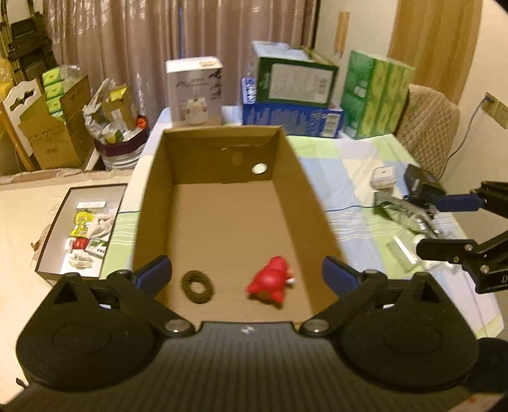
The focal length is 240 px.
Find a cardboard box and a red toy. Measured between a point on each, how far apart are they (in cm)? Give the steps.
Cardboard box: pixel (313, 202), depth: about 29.6 cm
Red toy: pixel (271, 282), depth: about 28.6 cm
Gap in the image plane: about 11.4 cm
Depth gap = 29.6 - 28.6 = 1.0 cm
Straight-line distance = sqrt(gap in the image plane^2 + depth gap^2) = sqrt(11.4^2 + 1.0^2) = 11.4 cm
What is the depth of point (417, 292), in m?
0.068
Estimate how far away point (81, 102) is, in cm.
89.1
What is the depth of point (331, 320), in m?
0.062
